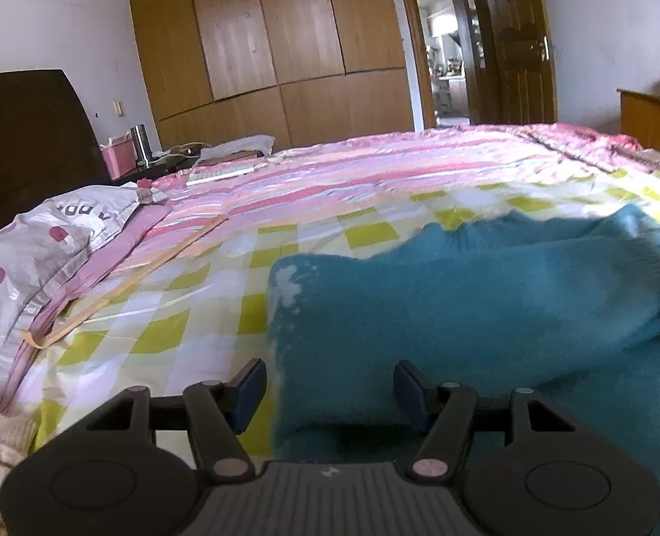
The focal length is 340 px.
### closer one? the pink striped quilt seen at <327, 172> / the teal garment seen at <485, 318>
Reply in plain English.
Comparing the pink striped quilt seen at <327, 172> with the teal garment seen at <485, 318>, the nearer to the camera is the teal garment.

### Give the depth of the wardrobe seen at <272, 54> relative to the camera. Use m. Reply in plain English.
The camera is separated from the wardrobe seen at <272, 54> by 1.763 metres.

### Which is closest to the camera between the surface at <566, 143> and the surface at <196, 162>? Reply in plain English.
Between the surface at <196, 162> and the surface at <566, 143>, the nearer to the camera turns out to be the surface at <566, 143>.

### Determine the distance from the pink striped quilt seen at <327, 172> to the surface at <218, 210>. Use m. Reply in plain English.
A straight line from the pink striped quilt seen at <327, 172> to the surface at <218, 210> would be 0.249 metres long.

### How long would a straight line from the surface at <509, 83> to the wardrobe seen at <272, 54> be in m? Reply in plain English.
Between the surface at <509, 83> and the wardrobe seen at <272, 54>, the distance is 1.933 metres.

